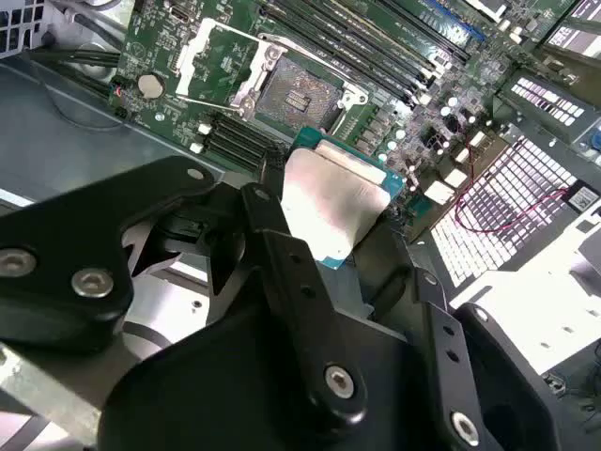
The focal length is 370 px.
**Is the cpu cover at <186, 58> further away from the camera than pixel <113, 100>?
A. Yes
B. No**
B.

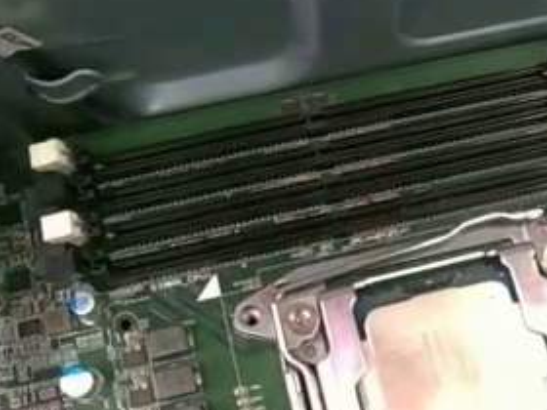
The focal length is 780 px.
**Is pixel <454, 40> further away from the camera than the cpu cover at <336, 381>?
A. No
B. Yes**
B.

